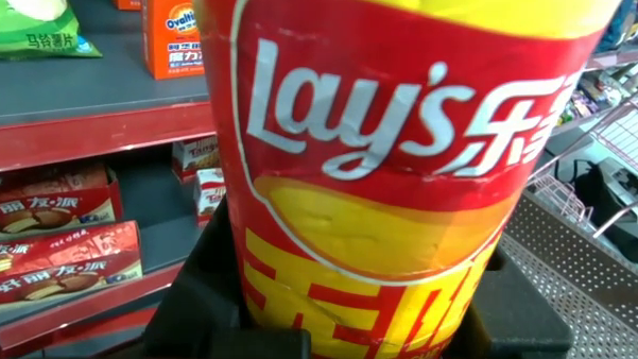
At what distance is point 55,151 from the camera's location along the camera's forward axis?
316 mm

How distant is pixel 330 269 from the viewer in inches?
2.39

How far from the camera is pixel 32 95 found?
312mm

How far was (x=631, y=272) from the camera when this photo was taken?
527 mm

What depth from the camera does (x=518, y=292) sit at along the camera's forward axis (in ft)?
0.26

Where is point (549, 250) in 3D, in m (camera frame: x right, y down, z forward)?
(0.364, 0.112, 0.565)

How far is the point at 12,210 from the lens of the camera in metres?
0.56

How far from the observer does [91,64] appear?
360 mm

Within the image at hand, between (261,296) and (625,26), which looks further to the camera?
(625,26)

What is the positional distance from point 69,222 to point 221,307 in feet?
2.28

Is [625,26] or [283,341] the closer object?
[283,341]

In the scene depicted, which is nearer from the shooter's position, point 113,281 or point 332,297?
point 332,297

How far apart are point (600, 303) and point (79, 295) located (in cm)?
84.1

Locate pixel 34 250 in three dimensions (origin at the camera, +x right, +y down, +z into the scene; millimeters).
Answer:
(-415, 103, 502)

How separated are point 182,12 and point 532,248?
0.60 meters

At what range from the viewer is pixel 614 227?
181.5 cm

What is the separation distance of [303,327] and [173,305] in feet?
0.09
